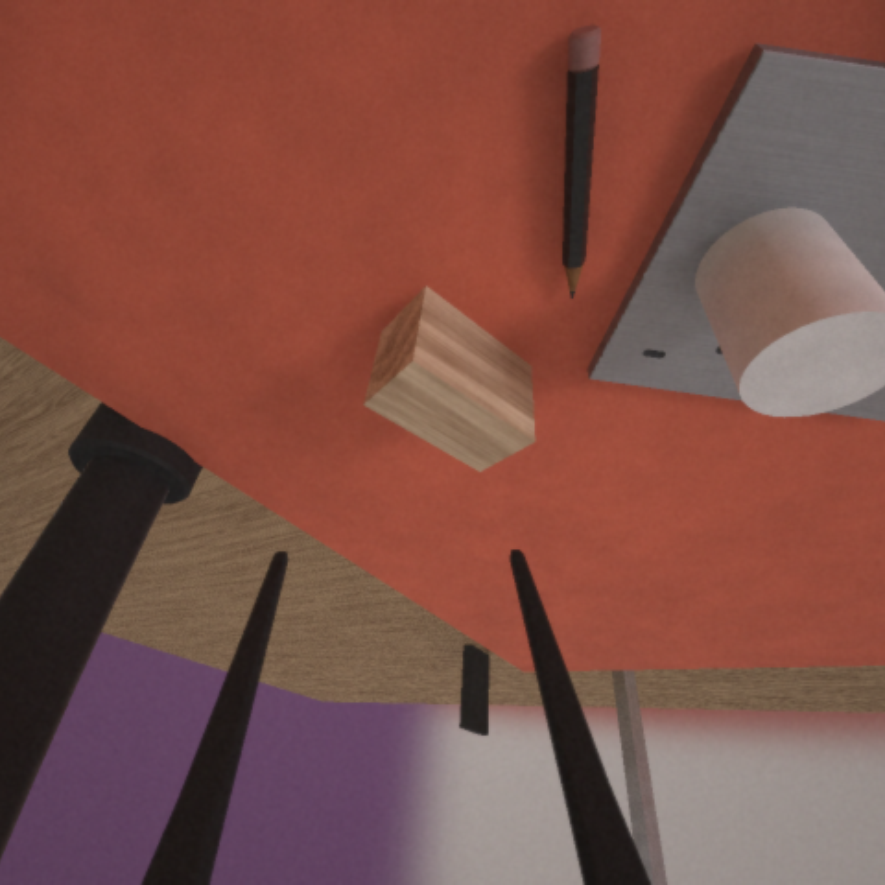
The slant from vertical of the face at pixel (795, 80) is 90°.
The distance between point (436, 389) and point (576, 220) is 8.7 cm.
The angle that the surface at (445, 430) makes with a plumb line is 90°.
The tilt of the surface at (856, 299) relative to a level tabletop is 90°.
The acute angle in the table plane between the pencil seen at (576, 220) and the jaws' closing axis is 76°.
